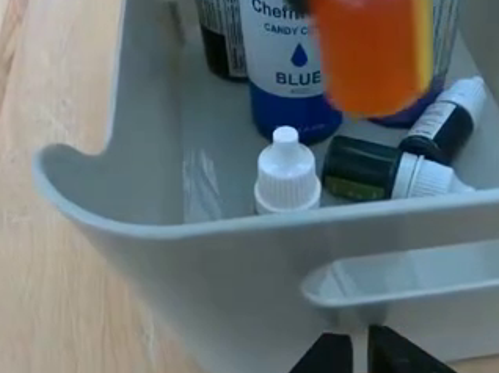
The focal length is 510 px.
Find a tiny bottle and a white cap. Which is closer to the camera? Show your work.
Tiny bottle: at (444, 127), depth ≈ 17.2 cm
White cap: at (287, 185), depth ≈ 12.8 cm
Depths: 12.8 < 17.2
Closer to the camera: white cap
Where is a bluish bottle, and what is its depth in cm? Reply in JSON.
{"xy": [278, 30], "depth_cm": 15.2}
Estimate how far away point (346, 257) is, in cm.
8.2
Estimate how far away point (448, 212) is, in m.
0.074
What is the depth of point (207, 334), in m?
0.103
